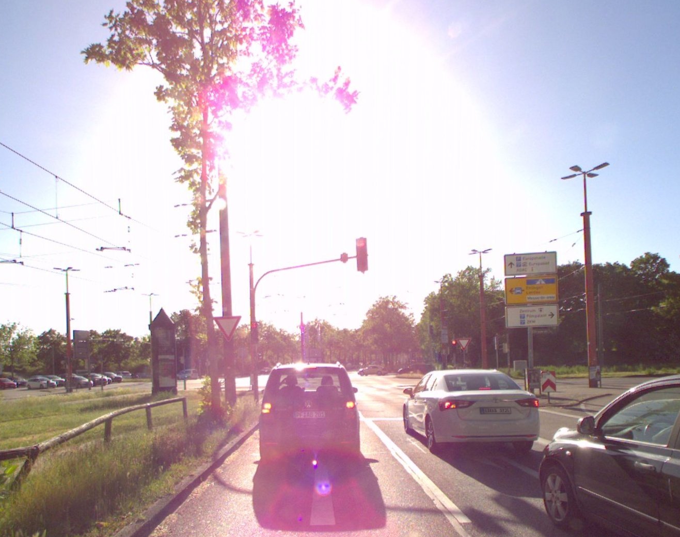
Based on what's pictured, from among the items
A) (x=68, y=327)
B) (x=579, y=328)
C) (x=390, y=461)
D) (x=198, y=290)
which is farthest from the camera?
(x=579, y=328)

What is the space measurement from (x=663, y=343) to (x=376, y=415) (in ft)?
206

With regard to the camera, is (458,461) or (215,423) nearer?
(458,461)

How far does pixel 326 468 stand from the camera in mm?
7226

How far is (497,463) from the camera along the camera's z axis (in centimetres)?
744

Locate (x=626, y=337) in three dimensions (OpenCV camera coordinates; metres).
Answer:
(36.55, 9.06, 67.13)

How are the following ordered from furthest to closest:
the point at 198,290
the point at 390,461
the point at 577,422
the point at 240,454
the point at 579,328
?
the point at 579,328
the point at 198,290
the point at 240,454
the point at 390,461
the point at 577,422

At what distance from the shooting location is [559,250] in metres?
23.3

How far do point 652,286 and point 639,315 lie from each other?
5.19 m

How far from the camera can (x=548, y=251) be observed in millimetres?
23226

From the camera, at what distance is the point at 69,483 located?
4.64 metres

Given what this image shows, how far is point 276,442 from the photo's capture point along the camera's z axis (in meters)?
7.65

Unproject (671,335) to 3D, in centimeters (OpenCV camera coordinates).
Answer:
(4140, 865, 6602)

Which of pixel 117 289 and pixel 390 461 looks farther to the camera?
pixel 117 289

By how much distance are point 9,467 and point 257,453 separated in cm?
517

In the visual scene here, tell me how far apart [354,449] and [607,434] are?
4.82 meters

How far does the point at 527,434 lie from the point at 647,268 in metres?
71.9

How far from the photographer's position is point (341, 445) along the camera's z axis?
7.97m

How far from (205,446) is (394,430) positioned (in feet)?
16.6

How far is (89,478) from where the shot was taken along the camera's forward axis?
198 inches

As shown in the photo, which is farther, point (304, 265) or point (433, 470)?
point (304, 265)

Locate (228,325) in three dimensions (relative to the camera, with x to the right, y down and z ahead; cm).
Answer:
(-331, 164, 1440)

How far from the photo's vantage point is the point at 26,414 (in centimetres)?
1664
